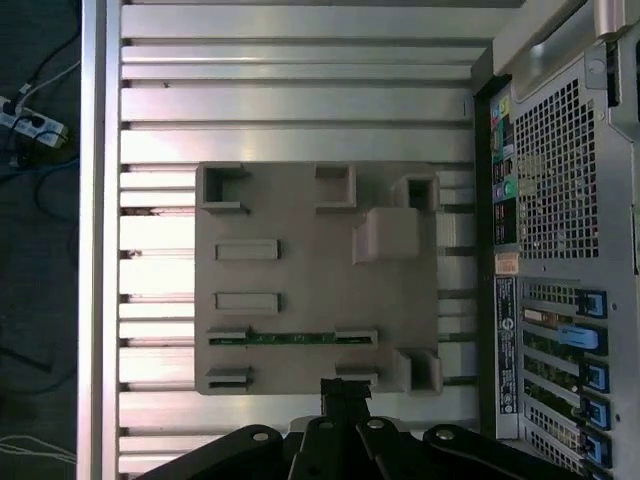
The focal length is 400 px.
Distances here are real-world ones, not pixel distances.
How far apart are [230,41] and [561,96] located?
0.925ft

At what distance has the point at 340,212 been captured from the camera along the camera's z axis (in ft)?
1.149

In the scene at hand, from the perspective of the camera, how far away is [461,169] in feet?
1.214

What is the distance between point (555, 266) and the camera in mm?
262

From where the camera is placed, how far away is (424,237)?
360 millimetres

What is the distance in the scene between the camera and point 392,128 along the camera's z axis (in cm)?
37.0

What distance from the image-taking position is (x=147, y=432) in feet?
1.164

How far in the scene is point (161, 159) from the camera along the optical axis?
0.362 metres

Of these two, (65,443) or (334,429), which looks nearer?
(334,429)

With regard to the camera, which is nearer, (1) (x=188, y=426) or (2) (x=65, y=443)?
(1) (x=188, y=426)

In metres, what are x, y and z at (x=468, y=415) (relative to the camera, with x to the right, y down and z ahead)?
(0.137, 0.155, 0.359)

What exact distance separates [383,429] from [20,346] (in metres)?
1.395

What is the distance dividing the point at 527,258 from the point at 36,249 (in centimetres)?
132.1

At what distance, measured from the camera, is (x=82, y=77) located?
14.21 inches

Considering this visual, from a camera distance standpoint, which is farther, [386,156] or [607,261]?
[386,156]

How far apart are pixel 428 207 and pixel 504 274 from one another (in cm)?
8.4

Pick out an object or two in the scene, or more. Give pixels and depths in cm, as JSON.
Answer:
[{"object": "grey tray", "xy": [301, 271], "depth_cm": 35.3}]

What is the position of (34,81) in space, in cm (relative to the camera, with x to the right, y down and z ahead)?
(-87.1, -50.5, 120.2)
